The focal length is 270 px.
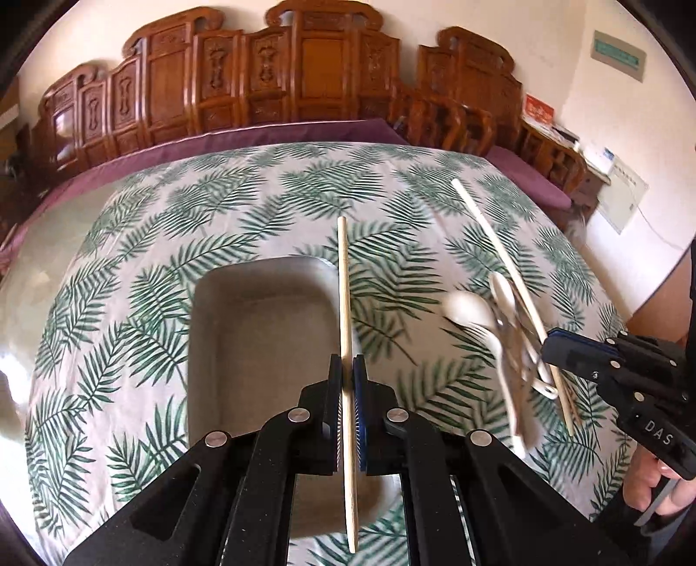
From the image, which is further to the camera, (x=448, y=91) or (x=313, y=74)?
(x=448, y=91)

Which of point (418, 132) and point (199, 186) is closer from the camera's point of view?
point (199, 186)

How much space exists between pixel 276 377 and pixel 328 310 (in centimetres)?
8.2

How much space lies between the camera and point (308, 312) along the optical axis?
25.3cm

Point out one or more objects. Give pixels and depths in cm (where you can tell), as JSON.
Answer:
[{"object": "palm-leaf cloth", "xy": [262, 205], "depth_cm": 35.9}, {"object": "wooden chopstick", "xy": [344, 288]}, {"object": "grey rectangular tray", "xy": [262, 330], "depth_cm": 23.5}]

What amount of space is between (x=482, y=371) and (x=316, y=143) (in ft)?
1.797

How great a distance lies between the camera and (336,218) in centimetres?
35.3

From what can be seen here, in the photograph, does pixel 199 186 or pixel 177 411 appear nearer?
pixel 177 411

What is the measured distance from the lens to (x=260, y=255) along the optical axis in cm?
29.8

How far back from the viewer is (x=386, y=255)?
0.313 meters

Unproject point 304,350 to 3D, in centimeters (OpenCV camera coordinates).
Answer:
(-3.8, 4.8, 23.0)

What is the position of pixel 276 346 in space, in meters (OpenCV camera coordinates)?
(-0.063, 0.045, 0.228)

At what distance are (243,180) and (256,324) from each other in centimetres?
29.4

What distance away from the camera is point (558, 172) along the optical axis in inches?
36.84

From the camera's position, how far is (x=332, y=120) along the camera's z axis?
3.291 feet

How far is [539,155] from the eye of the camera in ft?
3.307

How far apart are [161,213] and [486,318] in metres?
0.476

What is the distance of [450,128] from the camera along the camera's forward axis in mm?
657
